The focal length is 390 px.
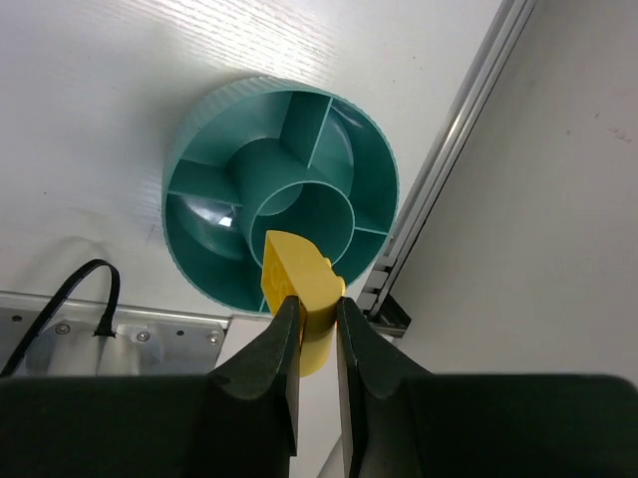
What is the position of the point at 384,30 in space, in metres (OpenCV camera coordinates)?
(0.045, -0.165, 0.300)

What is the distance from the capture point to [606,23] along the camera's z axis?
1.034 feet

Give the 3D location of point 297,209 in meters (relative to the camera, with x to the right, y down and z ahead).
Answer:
(-0.022, -0.026, 0.296)

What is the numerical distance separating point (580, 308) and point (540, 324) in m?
0.035

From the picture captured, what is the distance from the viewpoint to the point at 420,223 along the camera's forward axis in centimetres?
44.5

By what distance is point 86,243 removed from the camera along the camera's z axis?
0.294 metres

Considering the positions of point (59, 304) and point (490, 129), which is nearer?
point (59, 304)

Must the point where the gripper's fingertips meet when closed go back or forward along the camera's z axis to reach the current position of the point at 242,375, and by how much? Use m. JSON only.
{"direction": "back", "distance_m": 0.076}

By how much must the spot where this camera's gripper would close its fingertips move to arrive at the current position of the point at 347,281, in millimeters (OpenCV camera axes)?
(18, 5, 133)

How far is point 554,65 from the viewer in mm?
349

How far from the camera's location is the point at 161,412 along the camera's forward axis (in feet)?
0.104

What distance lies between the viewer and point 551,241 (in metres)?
0.329

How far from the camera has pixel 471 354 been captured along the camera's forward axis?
14.90 inches

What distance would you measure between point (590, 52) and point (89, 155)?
1.311ft

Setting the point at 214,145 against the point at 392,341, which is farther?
the point at 392,341

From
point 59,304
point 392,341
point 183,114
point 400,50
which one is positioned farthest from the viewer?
point 392,341

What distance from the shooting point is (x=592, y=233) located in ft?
0.988

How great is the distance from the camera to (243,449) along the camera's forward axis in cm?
5.2

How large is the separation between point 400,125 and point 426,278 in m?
0.181

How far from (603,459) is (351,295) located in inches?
15.23

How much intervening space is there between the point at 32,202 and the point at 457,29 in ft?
1.146

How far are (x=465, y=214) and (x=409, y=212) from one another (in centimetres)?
6.2

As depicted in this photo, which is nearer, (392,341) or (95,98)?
(95,98)

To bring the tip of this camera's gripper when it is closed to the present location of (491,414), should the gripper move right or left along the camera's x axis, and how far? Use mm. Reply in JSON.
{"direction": "right", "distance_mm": 16}

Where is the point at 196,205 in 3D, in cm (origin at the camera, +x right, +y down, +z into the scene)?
(-9.7, -2.9, 29.4)

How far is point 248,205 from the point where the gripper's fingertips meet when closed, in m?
0.088

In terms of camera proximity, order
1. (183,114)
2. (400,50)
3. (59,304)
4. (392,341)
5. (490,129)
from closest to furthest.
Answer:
(59,304) → (183,114) → (400,50) → (490,129) → (392,341)
